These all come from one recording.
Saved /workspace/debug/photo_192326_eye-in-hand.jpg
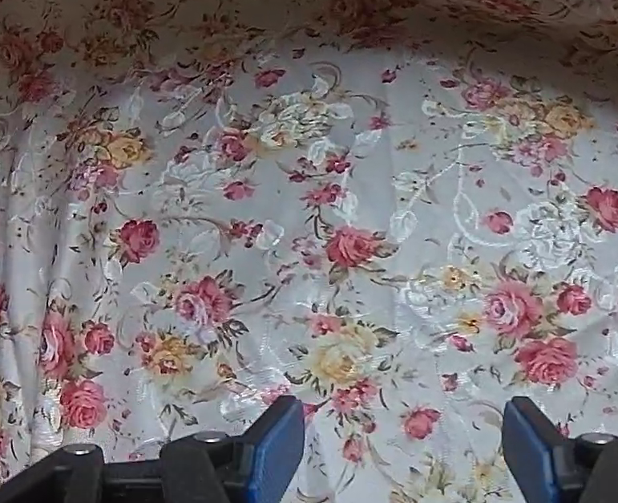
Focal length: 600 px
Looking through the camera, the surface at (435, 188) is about 29.9 cm away.
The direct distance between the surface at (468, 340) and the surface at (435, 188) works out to 8.1 cm.
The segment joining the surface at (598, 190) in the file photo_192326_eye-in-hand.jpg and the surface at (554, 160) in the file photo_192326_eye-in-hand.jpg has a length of 2.9 cm.
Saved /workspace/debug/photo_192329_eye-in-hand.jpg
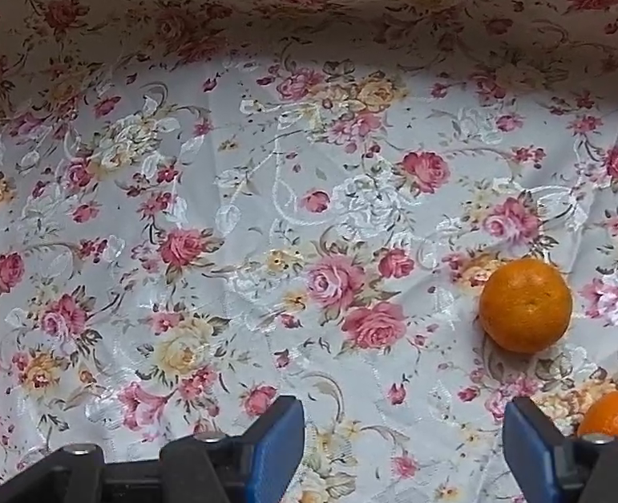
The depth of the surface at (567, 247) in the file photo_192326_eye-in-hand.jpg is 27.7 cm.
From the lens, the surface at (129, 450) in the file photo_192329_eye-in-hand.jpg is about 27.2 cm away.
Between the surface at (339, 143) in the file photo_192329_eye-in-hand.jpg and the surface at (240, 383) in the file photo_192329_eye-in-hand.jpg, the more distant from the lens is the surface at (339, 143) in the file photo_192329_eye-in-hand.jpg.
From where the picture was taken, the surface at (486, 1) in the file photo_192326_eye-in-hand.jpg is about 29.6 cm away.
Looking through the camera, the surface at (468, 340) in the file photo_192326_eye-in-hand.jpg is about 26.8 cm away.
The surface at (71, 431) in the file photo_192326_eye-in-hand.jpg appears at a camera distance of 27.2 cm.
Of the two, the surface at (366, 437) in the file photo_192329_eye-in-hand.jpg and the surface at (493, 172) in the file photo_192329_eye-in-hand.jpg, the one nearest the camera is the surface at (366, 437) in the file photo_192329_eye-in-hand.jpg.
